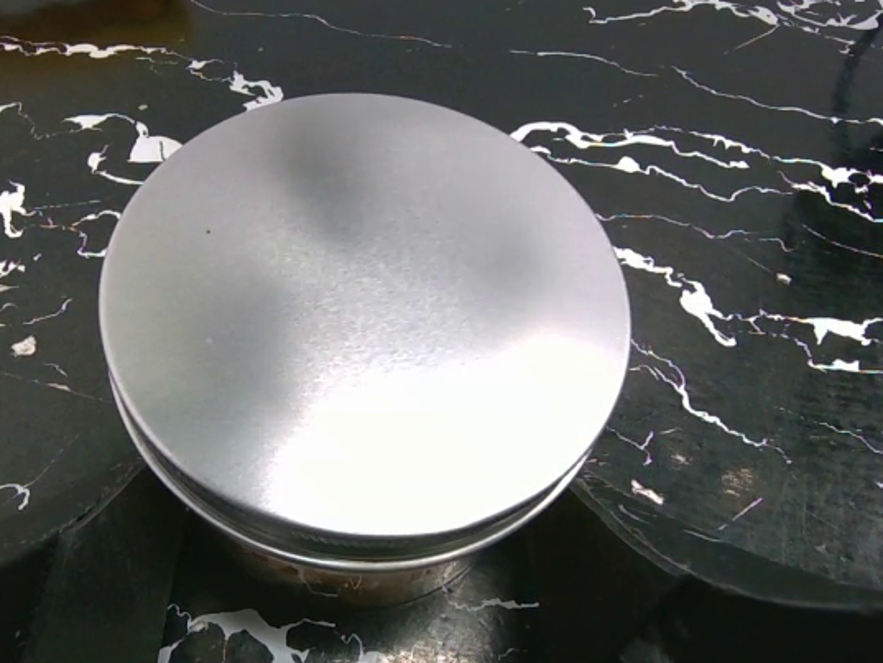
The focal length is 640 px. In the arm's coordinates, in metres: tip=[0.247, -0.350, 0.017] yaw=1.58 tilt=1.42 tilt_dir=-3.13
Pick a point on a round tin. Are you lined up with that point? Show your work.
Round tin: pixel (364, 321)
Spot straight below the gripper: (360, 459)
Error right in the image ≈ 0.001 m
Error up in the image ≈ -0.005 m (measured parallel to the ground, though from here the point appears above the landing spot)
Image right, in the arm's axes = (cos(yaw), sin(yaw)) = (cos(1.58), sin(1.58)) = (-0.009, 1.000)
Image up, in the arm's axes = (-sin(yaw), cos(yaw)) = (-1.000, -0.009)
Move = error right × image right + error up × image up = 0.001 × (-0.009, 1.000) + (-0.005) × (-1.000, -0.009) = (0.005, 0.001) m
Goal = tip + move = (0.247, -0.350) + (0.005, 0.001) = (0.252, -0.349) m
Length of the move = √(0.005² + 0.001²) = 0.005 m
Lined up (within 0.02 m)? 0.005 < 0.02, so yes
